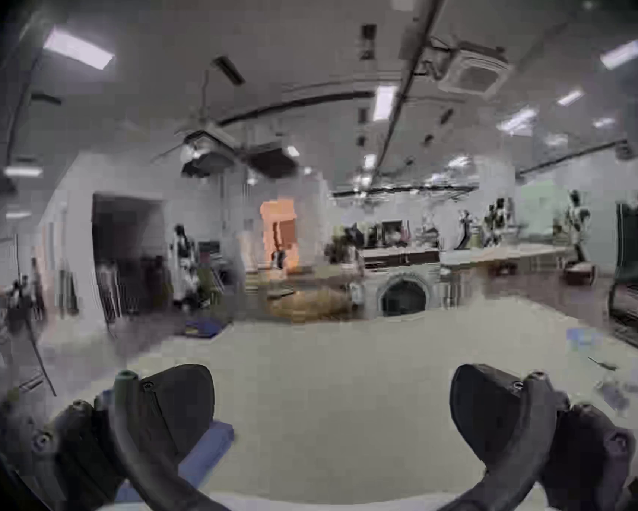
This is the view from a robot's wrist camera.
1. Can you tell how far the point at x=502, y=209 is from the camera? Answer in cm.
303.3 cm
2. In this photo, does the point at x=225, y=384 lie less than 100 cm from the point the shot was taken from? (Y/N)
Y
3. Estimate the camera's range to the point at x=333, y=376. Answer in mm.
610 mm
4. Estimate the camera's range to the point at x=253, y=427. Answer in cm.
40.0 cm
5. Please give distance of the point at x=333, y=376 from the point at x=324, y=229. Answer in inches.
234.1 in
